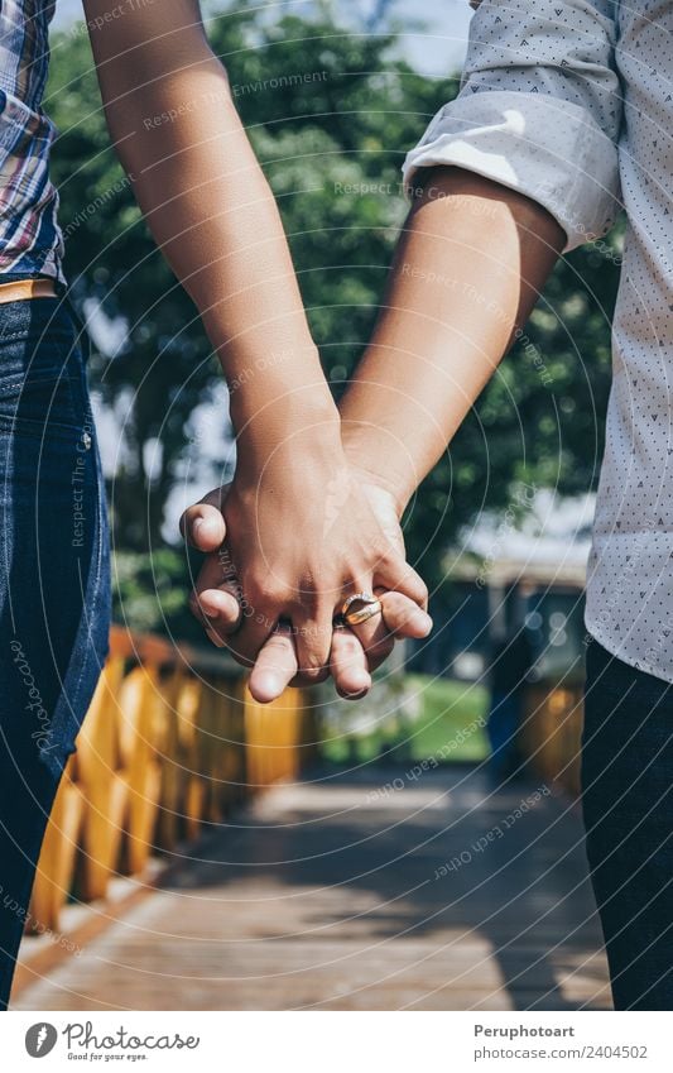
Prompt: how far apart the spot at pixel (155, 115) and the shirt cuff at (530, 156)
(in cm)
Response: I get 23.7cm.

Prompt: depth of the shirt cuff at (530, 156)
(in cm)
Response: About 135.5cm.

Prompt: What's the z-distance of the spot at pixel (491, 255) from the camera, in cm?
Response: About 135.2cm from the camera.

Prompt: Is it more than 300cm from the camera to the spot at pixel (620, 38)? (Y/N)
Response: N

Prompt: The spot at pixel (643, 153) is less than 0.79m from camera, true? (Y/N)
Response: N

